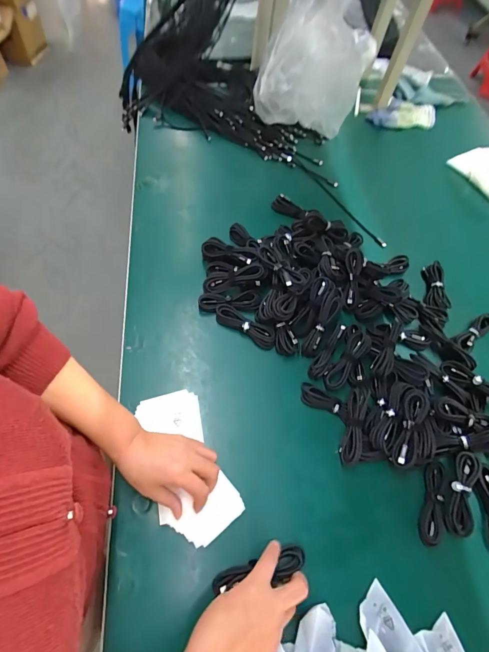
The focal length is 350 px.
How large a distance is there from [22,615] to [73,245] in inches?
76.98

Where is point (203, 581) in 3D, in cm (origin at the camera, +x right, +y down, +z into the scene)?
(-5.1, 31.3, 42.3)

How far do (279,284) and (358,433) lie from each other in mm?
264

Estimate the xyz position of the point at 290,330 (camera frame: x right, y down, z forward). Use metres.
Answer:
(0.079, 0.008, 0.589)

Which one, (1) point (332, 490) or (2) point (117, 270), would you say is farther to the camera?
(2) point (117, 270)

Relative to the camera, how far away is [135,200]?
0.734m

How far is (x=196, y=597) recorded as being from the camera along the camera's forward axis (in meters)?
0.414

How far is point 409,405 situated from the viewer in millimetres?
513

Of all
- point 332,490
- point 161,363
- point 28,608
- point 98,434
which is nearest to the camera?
point 28,608

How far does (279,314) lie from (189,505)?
0.302 m

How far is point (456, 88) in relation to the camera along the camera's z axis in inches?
48.75

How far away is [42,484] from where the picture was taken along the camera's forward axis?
0.652 feet

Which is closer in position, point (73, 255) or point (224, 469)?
point (224, 469)

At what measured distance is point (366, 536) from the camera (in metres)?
0.470

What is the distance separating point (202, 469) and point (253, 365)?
0.651 ft

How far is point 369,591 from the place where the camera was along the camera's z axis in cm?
43.0

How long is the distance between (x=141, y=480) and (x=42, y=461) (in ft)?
0.739

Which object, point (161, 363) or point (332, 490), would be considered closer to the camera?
point (332, 490)

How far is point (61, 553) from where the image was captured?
20.1 centimetres

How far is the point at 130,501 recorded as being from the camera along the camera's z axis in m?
0.460

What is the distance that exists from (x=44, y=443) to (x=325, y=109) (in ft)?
2.877

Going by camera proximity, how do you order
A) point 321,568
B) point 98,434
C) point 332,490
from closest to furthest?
point 98,434 → point 321,568 → point 332,490

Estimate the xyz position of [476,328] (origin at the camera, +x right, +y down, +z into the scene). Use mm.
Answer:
(429, 4, 640)
